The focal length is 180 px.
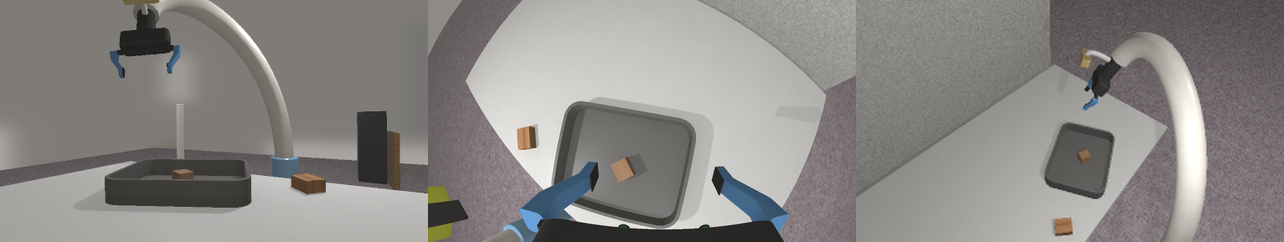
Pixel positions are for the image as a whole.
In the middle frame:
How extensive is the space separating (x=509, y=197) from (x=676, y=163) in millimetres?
1330

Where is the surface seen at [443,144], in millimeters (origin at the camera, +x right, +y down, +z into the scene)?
(-2290, 271, 1220)

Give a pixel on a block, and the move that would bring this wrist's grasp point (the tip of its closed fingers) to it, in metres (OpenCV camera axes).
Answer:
(623, 169), offset (-0.048, 0.054, 0.209)

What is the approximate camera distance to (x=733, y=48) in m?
0.396

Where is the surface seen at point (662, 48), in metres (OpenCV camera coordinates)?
(0.047, -0.172, 0.414)

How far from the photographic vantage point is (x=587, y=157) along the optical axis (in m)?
0.388

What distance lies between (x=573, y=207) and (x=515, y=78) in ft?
1.332

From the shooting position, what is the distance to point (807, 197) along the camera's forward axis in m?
0.808

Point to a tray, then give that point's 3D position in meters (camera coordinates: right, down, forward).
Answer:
(647, 152), at (0.011, 0.065, 0.376)

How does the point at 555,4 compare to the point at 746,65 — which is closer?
the point at 746,65

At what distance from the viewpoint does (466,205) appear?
1.065m

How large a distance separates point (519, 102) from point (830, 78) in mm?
899

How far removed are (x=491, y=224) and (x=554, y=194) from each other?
1.738 meters

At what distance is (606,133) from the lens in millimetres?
392

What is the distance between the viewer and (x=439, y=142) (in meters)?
1.237

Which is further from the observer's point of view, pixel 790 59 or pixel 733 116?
pixel 790 59

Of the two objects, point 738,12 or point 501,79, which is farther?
point 501,79

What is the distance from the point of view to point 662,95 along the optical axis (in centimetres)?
39.5

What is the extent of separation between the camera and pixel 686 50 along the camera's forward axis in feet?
1.335
